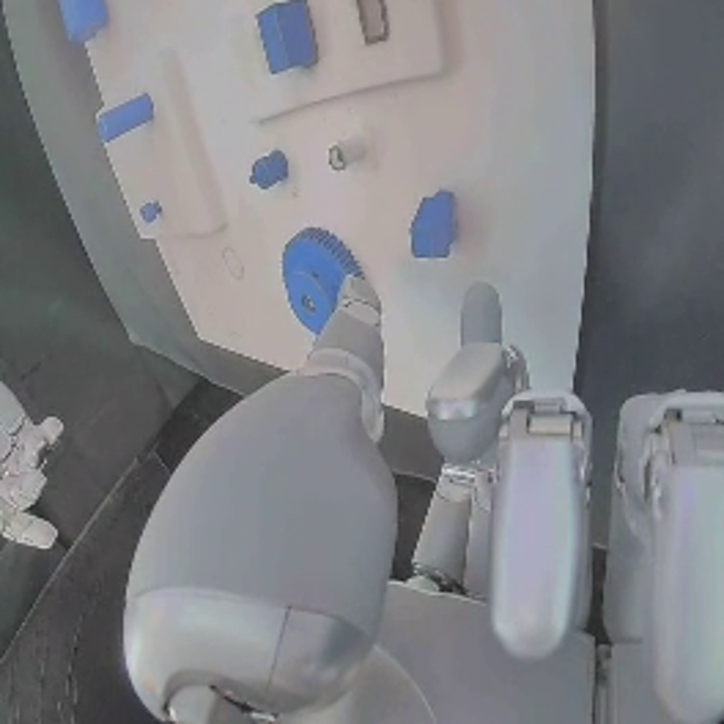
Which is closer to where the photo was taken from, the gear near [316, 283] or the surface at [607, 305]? surface at [607, 305]
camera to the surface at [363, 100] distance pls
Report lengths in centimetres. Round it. 15
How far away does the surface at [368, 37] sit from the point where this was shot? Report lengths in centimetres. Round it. 12
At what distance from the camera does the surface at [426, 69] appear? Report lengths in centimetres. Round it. 12
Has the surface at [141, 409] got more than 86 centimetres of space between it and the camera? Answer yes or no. Yes
